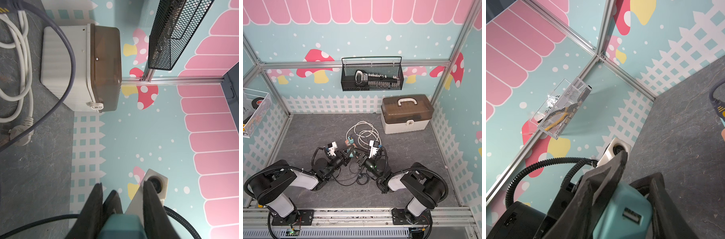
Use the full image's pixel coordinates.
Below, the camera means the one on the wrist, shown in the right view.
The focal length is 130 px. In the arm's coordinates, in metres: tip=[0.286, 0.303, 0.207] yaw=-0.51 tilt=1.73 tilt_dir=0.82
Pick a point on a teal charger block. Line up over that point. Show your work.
Teal charger block: pixel (624, 213)
Spot straight below the gripper: (619, 192)
Offset right in the image ≈ 0.000 m
Offset up in the image ≈ -0.015 m
Image right, in the arm's axes = (cos(yaw), sin(yaw)) = (cos(-0.51), sin(-0.51)) = (0.873, -0.488)
Image up, in the arm's axes = (-sin(yaw), cos(yaw)) = (0.488, 0.873)
Move = offset right × image right + offset up × image up = 0.000 × (0.873, -0.488) + (-0.015) × (0.488, 0.873) = (-0.007, -0.013) m
Target = tip + move = (0.286, 0.303) + (-0.007, -0.013) = (0.279, 0.290) m
Length of the move = √((-0.007)² + (-0.013)²) = 0.015 m
Lined up before moving (within 0.02 m)? 0.015 < 0.02, so yes
